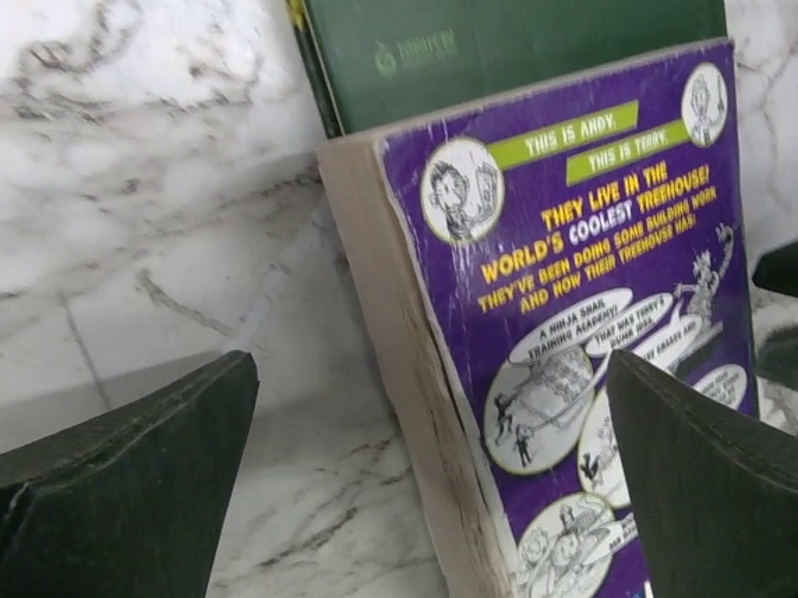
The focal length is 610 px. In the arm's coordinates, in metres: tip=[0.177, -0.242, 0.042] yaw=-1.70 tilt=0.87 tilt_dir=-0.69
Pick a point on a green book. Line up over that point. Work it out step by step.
Green book: at (438, 25)
Where the gripper would land: (429, 363)
Gap right in the picture ≈ 0.011 m
Gap up in the picture ≈ 0.084 m
Picture right, in the arm's axes = (cos(yaw), sin(yaw)) = (cos(-1.70), sin(-1.70)) = (-0.129, -0.992)
Picture up, in the arm's axes = (-sin(yaw), cos(yaw)) = (0.992, -0.129)
Move = gap right · picture right + gap up · picture up = 0.011 · (-0.129, -0.992) + 0.084 · (0.992, -0.129) = (0.082, -0.022) m
Goal = tip + move = (0.177, -0.242) + (0.082, -0.022) = (0.259, -0.264) m
Length of the move = √(0.082² + (-0.022)²) = 0.085 m
Lined up before the move (within 0.02 m)? 0.085 ≥ 0.02, so no
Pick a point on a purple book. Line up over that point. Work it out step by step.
Purple book: at (562, 188)
Where the gripper would land: (429, 363)
Gap right in the picture ≈ 0.033 m
Gap up in the picture ≈ 0.043 m
Picture right, in the arm's axes = (cos(yaw), sin(yaw)) = (cos(-1.70), sin(-1.70)) = (-0.129, -0.992)
Picture up, in the arm's axes = (-sin(yaw), cos(yaw)) = (0.992, -0.129)
Move = gap right · picture right + gap up · picture up = 0.033 · (-0.129, -0.992) + 0.043 · (0.992, -0.129) = (0.038, -0.038) m
Goal = tip + move = (0.177, -0.242) + (0.038, -0.038) = (0.215, -0.280) m
Length of the move = √(0.038² + (-0.038)²) = 0.054 m
Lined up before the move (within 0.02 m)? 0.054 ≥ 0.02, so no
